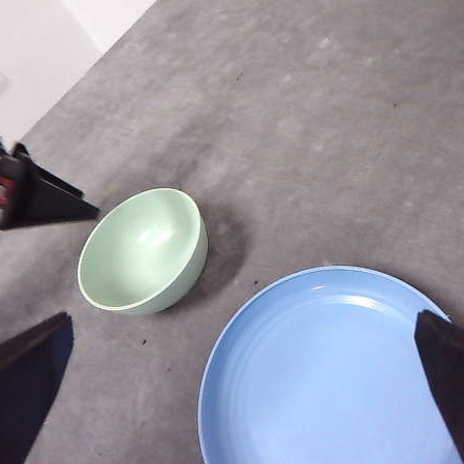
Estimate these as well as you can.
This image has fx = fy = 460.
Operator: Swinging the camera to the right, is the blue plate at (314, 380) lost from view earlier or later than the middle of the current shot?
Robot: later
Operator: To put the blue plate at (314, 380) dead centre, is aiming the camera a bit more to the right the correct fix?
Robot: yes
